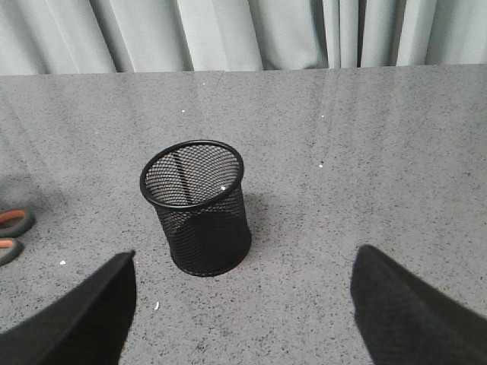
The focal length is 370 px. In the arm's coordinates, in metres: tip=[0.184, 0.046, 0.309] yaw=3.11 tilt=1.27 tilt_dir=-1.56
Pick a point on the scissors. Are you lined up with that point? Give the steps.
Scissors: at (17, 220)
Spot straight below the gripper: below the image
Error right in the image ≈ -0.287 m
Error up in the image ≈ 0.238 m
Image right, in the arm's axes = (cos(yaw), sin(yaw)) = (cos(3.11), sin(3.11)) = (-1.000, 0.032)
Image up, in the arm's axes = (-sin(yaw), cos(yaw)) = (-0.032, -1.000)
Move = error right × image right + error up × image up = -0.287 × (-1.000, 0.032) + 0.238 × (-0.032, -1.000) = (0.279, -0.247) m
New position = tip + move = (0.184, 0.046) + (0.279, -0.247) = (0.463, -0.201) m
Distance to move = √(0.279² + (-0.247)²) = 0.373 m
Lined up (within 0.02 m)? 0.373 ≥ 0.02, so no
